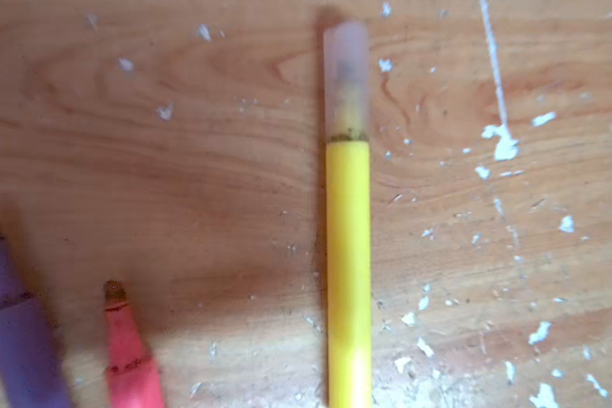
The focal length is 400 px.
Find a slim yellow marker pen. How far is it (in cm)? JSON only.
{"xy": [346, 37], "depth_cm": 13.3}
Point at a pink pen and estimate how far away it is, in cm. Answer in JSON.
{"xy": [133, 372], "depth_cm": 12.4}
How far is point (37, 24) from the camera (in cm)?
12.1
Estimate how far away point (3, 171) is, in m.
0.122
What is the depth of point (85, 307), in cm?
13.0
